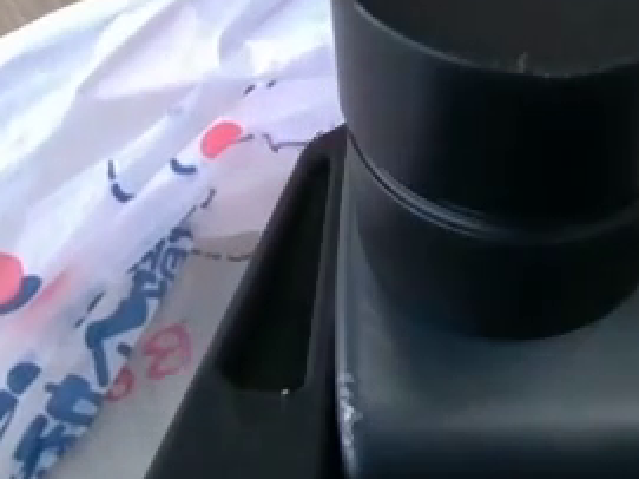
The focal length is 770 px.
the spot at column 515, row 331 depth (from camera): 78 mm
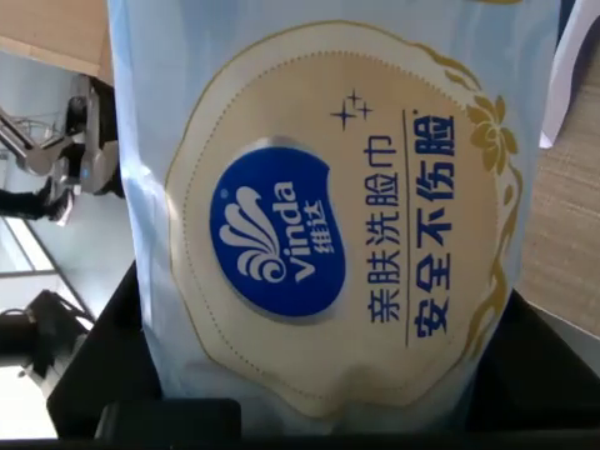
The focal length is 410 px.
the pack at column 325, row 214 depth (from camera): 66 mm
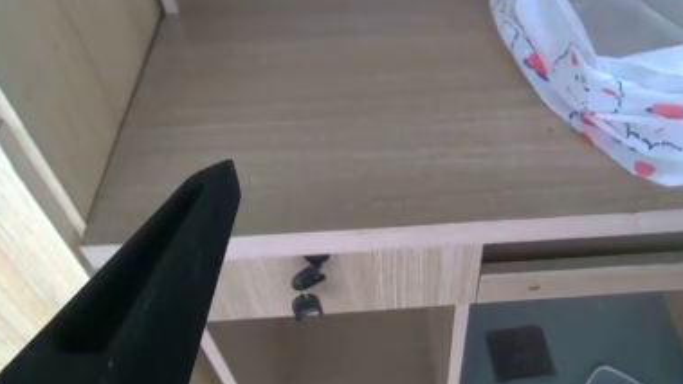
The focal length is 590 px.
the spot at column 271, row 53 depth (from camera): 623 mm
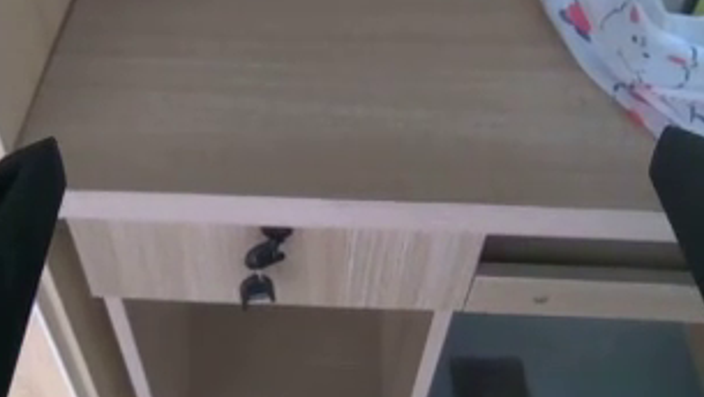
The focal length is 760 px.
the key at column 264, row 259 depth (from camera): 510 mm
